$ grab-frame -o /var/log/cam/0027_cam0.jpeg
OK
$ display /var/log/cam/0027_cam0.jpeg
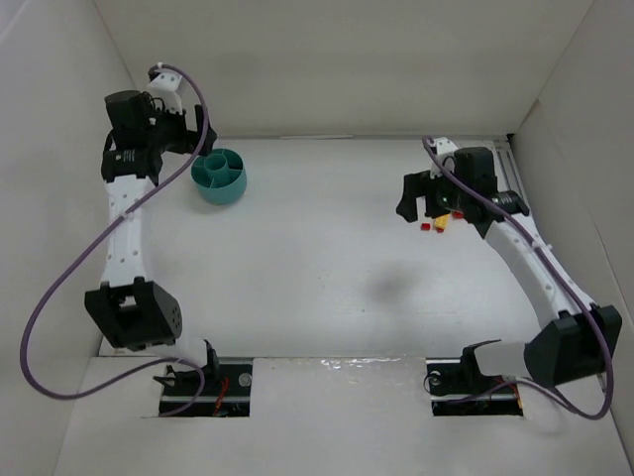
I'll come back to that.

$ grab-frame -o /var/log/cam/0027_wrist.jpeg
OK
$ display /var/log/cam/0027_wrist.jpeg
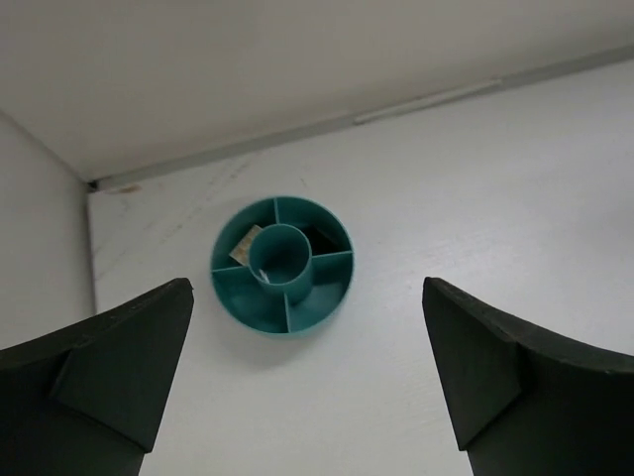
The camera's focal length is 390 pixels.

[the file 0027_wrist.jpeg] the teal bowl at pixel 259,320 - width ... 151 mm
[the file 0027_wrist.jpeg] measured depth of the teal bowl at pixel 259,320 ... 449 mm
